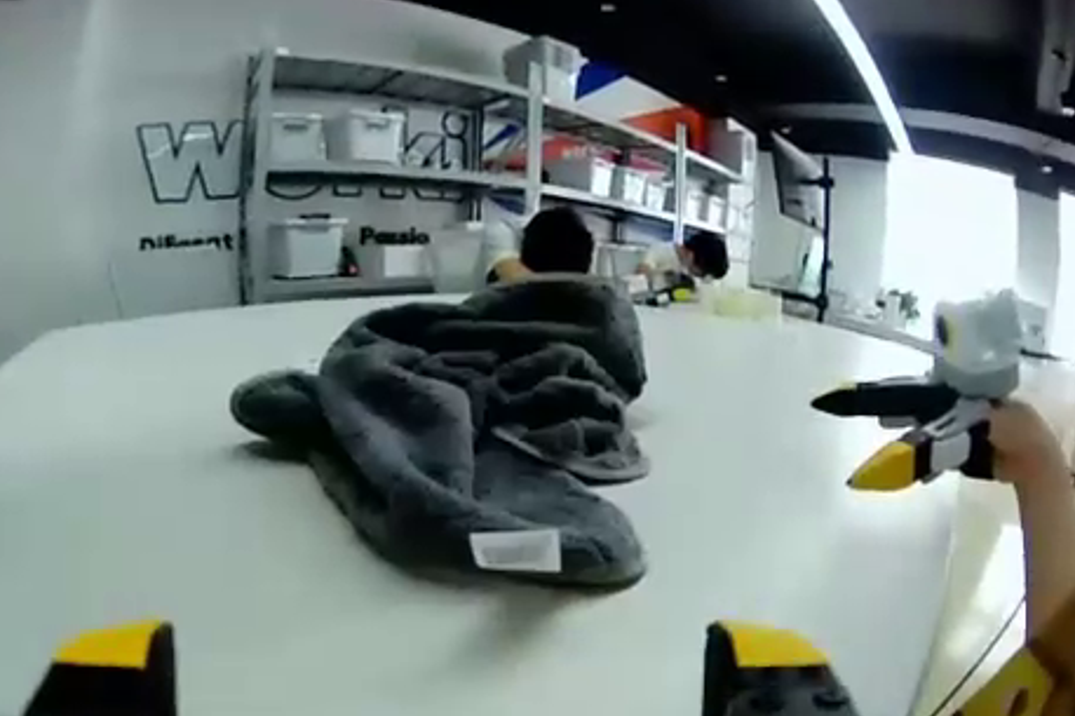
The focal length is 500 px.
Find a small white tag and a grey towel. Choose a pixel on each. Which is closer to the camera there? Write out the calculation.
Small white tag: at (529, 550), depth ~ 17.7 cm
Grey towel: at (444, 421), depth ~ 28.4 cm
Comparison: 17.7 < 28.4
Answer: small white tag
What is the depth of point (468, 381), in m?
0.347
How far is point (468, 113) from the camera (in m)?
2.921
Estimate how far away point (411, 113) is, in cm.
275.2
